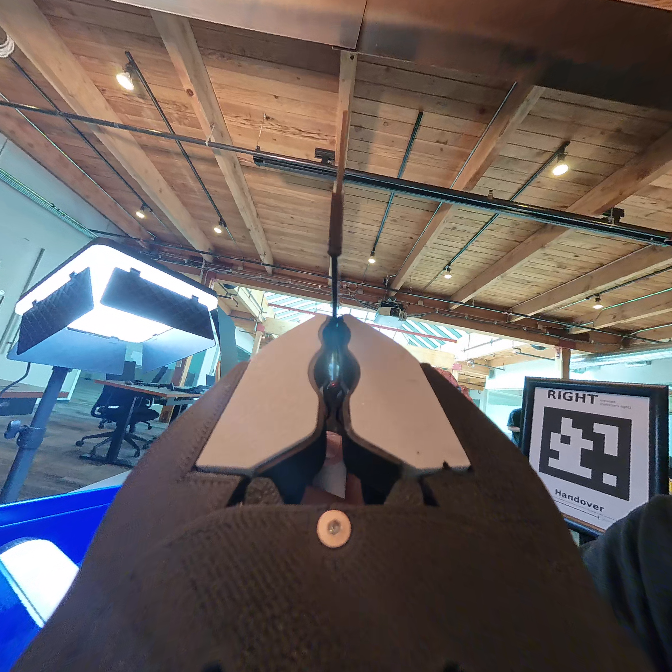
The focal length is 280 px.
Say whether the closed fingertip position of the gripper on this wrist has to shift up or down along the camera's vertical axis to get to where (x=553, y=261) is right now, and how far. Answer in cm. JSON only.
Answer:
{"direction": "up", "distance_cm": 104.0}

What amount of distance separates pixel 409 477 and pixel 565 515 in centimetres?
79.0

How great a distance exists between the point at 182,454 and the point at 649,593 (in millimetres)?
420

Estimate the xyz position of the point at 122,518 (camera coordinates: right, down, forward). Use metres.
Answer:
(-0.041, 0.035, 0.054)

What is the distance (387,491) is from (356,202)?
396.3 cm

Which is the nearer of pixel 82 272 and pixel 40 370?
pixel 82 272

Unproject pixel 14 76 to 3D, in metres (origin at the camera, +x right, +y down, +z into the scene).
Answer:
(-3.177, -2.562, 2.783)

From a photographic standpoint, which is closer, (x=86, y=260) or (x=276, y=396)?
(x=276, y=396)

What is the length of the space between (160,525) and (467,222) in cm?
415.7

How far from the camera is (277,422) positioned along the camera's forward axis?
0.074 meters

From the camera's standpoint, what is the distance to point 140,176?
11.356 feet

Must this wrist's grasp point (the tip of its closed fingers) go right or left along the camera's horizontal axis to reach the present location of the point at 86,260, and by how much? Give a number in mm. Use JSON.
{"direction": "left", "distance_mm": 356}

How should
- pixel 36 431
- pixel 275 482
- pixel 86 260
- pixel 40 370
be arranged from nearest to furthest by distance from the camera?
pixel 275 482 < pixel 86 260 < pixel 36 431 < pixel 40 370

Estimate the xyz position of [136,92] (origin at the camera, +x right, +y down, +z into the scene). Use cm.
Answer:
(-191.6, -233.6, 270.5)

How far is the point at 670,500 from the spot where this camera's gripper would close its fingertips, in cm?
42.4

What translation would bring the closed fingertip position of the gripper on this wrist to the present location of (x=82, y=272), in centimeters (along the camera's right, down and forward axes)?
(-36.2, -8.2, 25.9)

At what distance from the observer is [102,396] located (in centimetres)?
312.9

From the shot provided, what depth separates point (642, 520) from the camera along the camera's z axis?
0.290 m

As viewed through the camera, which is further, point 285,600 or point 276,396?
point 276,396

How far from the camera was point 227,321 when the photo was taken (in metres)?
1.273

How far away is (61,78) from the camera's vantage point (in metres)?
2.414

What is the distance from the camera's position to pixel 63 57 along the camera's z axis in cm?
239.1

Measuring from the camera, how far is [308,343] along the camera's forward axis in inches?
4.11

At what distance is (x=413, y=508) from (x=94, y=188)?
603.6 cm

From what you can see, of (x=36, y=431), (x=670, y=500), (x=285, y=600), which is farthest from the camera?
(x=36, y=431)

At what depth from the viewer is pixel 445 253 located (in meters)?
4.316

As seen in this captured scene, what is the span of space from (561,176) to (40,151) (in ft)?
19.561
